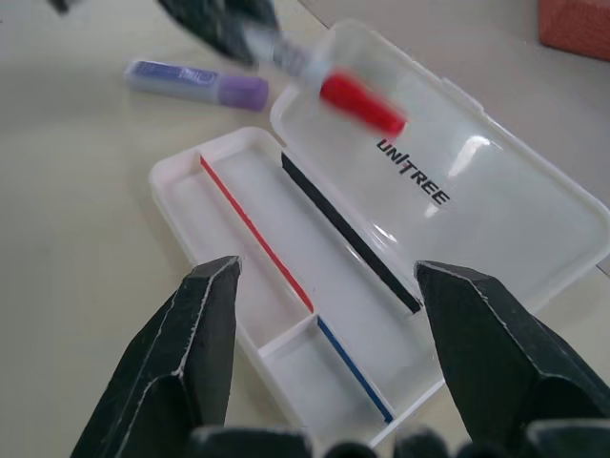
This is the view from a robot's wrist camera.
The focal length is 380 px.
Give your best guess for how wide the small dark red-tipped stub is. ~0.4 in
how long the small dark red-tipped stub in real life ~1.4 in
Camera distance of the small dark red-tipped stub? ~5.9 in
